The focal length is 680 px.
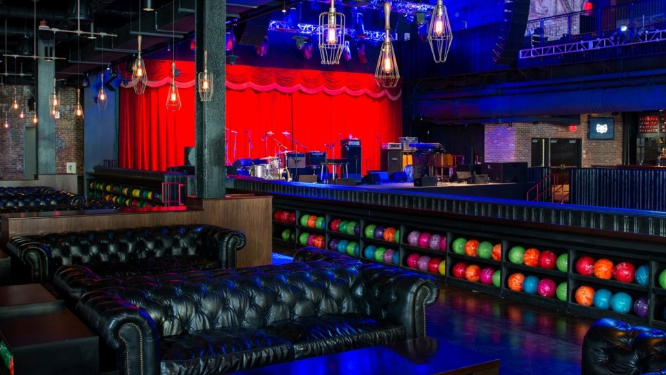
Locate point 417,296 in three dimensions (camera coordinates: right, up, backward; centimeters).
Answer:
(52, -66, -415)

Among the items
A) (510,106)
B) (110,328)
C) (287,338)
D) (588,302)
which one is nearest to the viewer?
(110,328)

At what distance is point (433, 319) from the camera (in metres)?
5.71

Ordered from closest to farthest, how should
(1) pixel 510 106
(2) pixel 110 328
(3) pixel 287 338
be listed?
(2) pixel 110 328
(3) pixel 287 338
(1) pixel 510 106

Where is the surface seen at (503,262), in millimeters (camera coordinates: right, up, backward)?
(1627, -715, -6498)

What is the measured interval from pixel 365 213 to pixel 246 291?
423cm

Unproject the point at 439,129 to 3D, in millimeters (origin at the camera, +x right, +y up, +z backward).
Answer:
(3136, 1725, -20007)

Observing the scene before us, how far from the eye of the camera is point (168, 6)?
33.7 feet

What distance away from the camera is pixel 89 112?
17.4 meters

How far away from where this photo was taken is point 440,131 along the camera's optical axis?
20.0 metres

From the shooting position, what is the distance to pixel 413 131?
20.2 meters

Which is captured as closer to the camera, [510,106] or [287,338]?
[287,338]

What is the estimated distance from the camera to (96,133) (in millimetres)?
17419

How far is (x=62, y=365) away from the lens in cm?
310

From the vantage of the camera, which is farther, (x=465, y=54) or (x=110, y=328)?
(x=465, y=54)

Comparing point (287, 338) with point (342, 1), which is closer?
point (287, 338)

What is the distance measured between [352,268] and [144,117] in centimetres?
1313

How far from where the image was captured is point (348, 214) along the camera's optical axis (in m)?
8.68

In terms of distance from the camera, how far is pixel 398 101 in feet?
65.4

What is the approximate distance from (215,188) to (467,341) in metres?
3.52

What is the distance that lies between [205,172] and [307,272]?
3278 mm

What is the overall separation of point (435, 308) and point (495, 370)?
2623 millimetres

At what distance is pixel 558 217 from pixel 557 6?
49.6 ft
